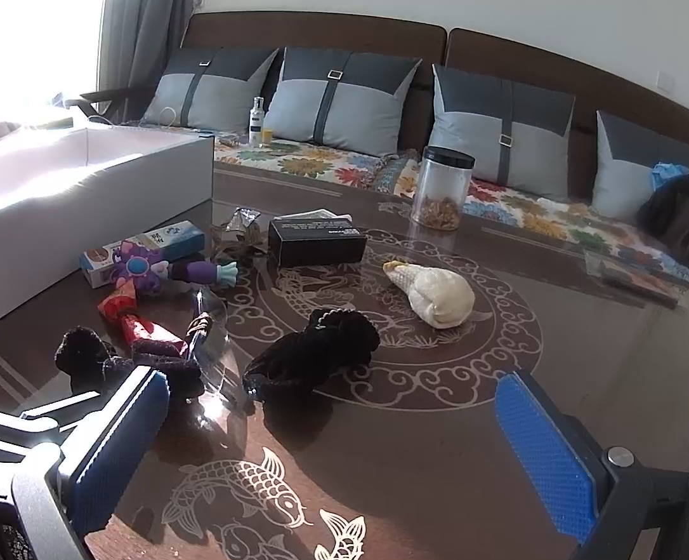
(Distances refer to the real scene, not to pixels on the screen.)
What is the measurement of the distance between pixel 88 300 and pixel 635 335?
0.620 m

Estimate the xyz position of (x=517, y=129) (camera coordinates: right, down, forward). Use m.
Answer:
(0.629, -0.530, 1.235)

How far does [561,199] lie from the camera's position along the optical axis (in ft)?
4.141

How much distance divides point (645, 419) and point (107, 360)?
0.439 meters

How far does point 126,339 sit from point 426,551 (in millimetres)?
247

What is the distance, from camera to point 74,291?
322 millimetres

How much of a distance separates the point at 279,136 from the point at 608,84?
55.12 inches

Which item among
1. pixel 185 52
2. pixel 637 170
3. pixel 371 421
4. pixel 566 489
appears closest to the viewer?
pixel 566 489

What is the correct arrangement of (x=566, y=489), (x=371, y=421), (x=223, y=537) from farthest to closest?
(x=371, y=421) > (x=223, y=537) > (x=566, y=489)

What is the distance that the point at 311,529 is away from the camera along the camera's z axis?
0.593 feet

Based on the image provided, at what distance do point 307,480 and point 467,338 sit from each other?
212 mm

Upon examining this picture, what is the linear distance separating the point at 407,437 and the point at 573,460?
193mm

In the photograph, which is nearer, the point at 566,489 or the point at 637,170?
the point at 566,489

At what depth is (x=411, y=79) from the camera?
1.358 meters

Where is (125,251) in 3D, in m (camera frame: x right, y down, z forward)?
(-0.209, -0.025, 0.331)

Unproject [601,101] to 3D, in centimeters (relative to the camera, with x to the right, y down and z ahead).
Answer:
(106.2, -70.5, 122.2)

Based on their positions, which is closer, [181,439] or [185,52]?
[181,439]

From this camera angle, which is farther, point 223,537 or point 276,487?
point 276,487

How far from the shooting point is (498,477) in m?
0.222

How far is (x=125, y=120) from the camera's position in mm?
1577

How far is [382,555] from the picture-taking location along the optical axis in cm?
17.1

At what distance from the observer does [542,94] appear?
1.247 metres

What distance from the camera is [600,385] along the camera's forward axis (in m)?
0.309
